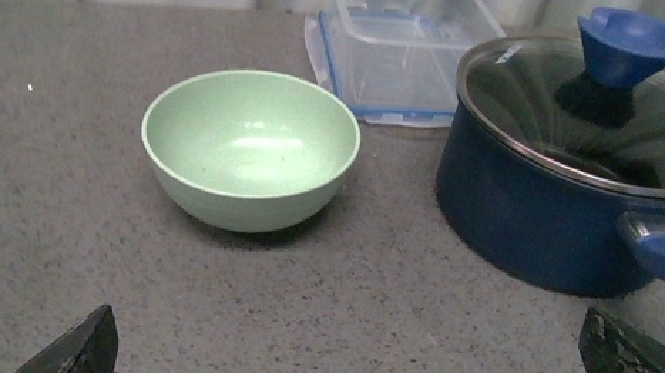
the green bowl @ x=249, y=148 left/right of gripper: Left.
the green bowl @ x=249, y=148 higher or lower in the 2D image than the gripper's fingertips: Higher.
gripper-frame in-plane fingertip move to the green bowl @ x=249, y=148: Left: 38 mm, down: 109 mm.
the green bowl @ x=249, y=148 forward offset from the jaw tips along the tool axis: 296 mm.
